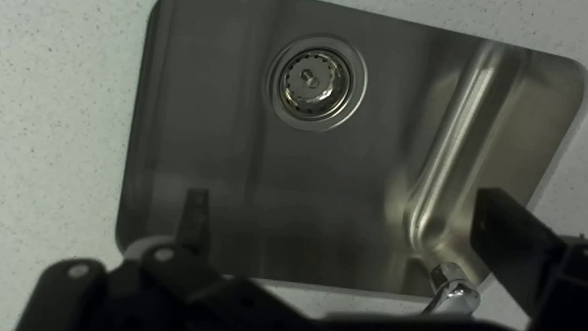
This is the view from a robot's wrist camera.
Which is closest to the camera between the spot at (65, 171) and the spot at (313, 309)? Use a full sentence.

Between the spot at (65, 171) and the spot at (313, 309), the one closer to the camera is the spot at (65, 171).

does the drain at (315, 83) exceed 10 in in distance from the camera

Yes

Guess how far the spot at (278, 53) is from the lens. Use a full sentence.

Measured from the camera, the spot at (278, 53) is 20.9 in away.

I'd like the distance from the camera to the spot at (170, 108). Use a full sentence.

Relative to the camera, the spot at (170, 108) sits at a depth of 20.5 in.

Is the spot at (371, 97) at a shallower depth than the spot at (482, 206)?

No

What distance is there between the drain at (315, 83) and the spot at (482, 206)? Use a full sentence.

Going straight from the drain at (315, 83) to the spot at (482, 206) covers 16.8 in.

